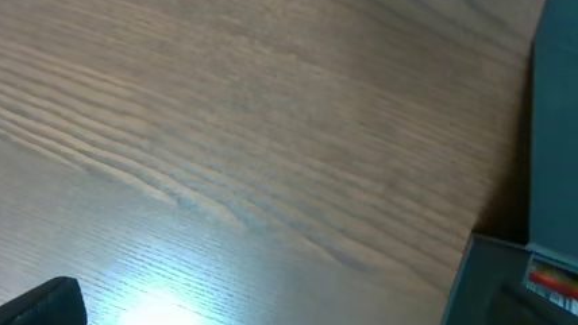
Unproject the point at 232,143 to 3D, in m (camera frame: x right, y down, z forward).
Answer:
(-0.045, -0.015, 0.349)

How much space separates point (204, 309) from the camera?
1.132 ft

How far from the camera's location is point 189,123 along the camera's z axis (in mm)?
350

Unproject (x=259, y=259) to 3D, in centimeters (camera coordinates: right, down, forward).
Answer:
(-2.3, 7.6, 34.6)

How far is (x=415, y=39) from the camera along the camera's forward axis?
0.353m

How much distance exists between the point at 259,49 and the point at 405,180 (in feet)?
0.514

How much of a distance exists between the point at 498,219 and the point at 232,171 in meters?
0.212

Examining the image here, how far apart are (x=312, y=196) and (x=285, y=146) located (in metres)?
0.045

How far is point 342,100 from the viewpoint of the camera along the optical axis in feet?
1.151

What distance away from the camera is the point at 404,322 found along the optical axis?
34.4 centimetres

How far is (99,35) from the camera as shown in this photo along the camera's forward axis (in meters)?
0.353

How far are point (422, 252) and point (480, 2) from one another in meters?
0.208

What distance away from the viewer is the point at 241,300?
13.59 inches

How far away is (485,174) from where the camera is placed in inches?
13.73

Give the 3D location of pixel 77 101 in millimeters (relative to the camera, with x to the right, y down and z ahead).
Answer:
(-172, -49, 351)

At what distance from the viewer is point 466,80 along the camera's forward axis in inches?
13.85

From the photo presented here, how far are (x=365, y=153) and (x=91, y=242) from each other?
0.751 feet

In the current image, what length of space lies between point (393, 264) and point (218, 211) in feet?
0.471
